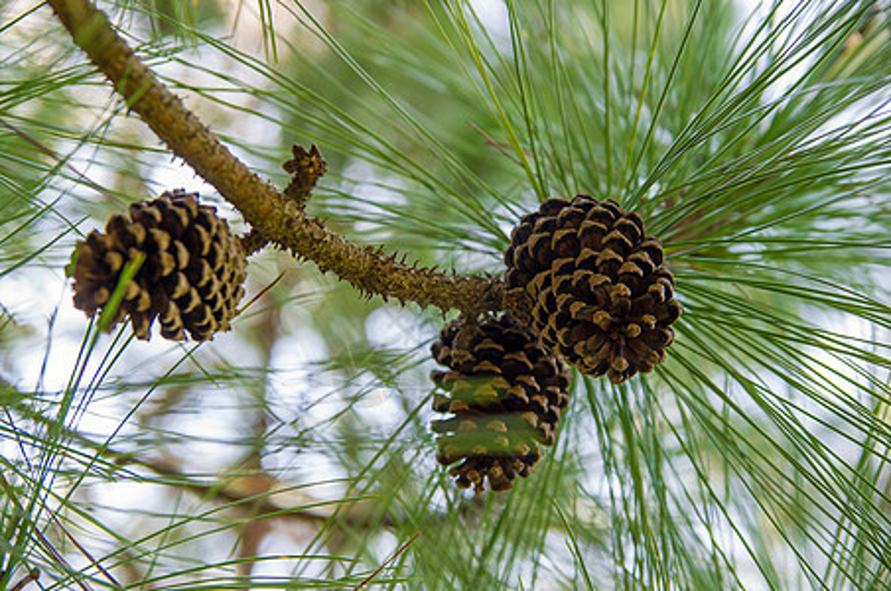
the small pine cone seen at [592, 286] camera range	39.3 centimeters
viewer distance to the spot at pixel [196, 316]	35.9 centimeters
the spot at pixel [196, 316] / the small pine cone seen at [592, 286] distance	13.0 centimeters
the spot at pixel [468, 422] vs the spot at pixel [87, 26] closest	The spot at pixel [87, 26]
